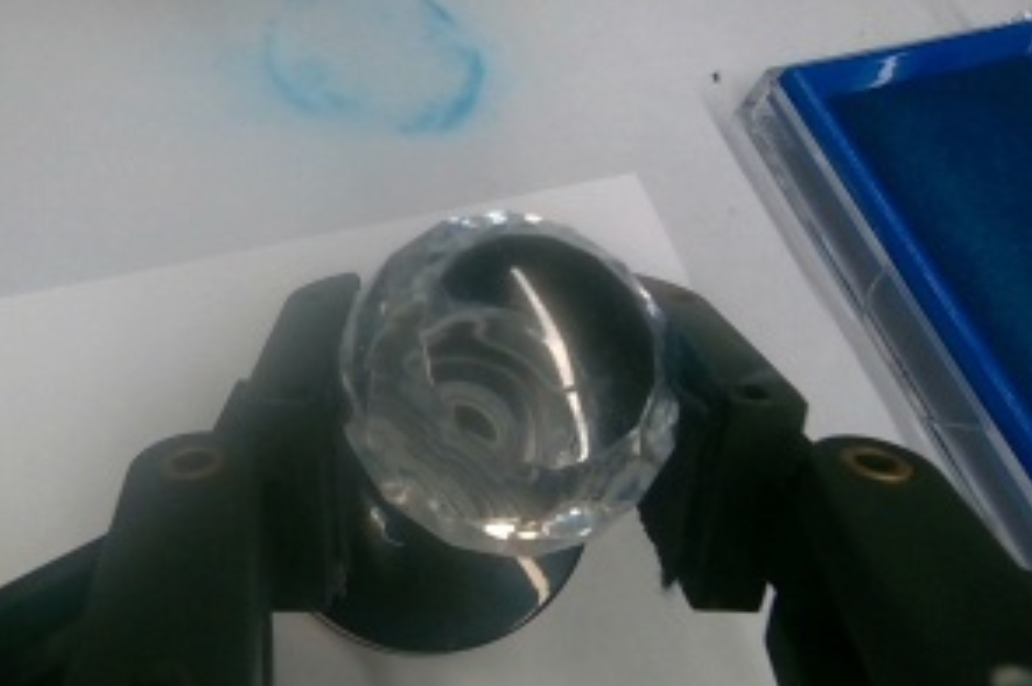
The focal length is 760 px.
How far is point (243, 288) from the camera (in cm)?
14.0
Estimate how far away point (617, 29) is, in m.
0.184
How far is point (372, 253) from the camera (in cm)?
14.7
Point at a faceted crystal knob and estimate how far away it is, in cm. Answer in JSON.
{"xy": [502, 355], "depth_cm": 8.4}
